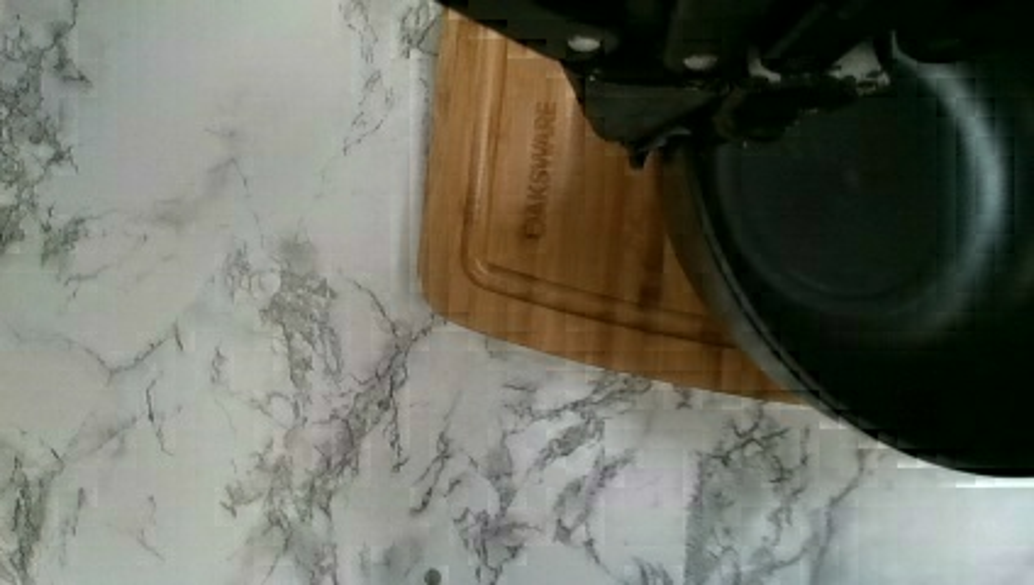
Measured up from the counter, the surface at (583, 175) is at 1.9 centimetres.
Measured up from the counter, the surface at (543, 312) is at 2.1 centimetres.
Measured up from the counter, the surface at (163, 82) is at 0.0 centimetres.
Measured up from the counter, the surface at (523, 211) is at 2.0 centimetres.
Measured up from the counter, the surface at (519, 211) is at 2.0 centimetres.
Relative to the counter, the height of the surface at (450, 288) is 2.2 centimetres.
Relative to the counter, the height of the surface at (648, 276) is 1.9 centimetres.
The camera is 27.7 centimetres above the counter.
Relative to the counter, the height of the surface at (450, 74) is 2.0 centimetres.
